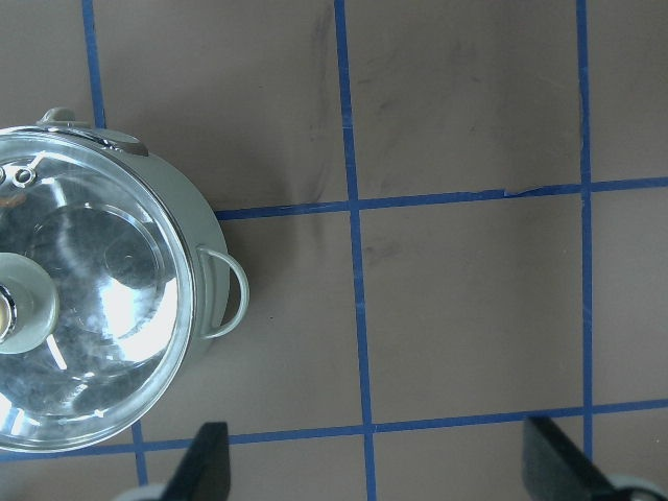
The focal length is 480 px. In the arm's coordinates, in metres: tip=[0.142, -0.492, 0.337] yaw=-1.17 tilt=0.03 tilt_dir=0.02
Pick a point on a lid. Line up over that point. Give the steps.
Lid: at (96, 279)
Where the gripper would land: (345, 286)
Gap right in the image ~ -0.219 m
Gap up in the image ~ 0.020 m
Image right, in the arm's axes = (cos(yaw), sin(yaw)) = (cos(-1.17), sin(-1.17)) = (0.390, -0.921)
Image up, in the arm's axes = (-sin(yaw), cos(yaw)) = (0.921, 0.390)
Move = gap right * image right + gap up * image up = -0.219 * (0.390, -0.921) + 0.020 * (0.921, 0.390) = (-0.067, 0.209) m
New position = tip + move = (0.142, -0.492) + (-0.067, 0.209) = (0.075, -0.283) m
Distance to move = sqrt((-0.067)**2 + 0.209**2) = 0.219 m
Already lined up (within 0.02 m)? 0.219 >= 0.02, so no
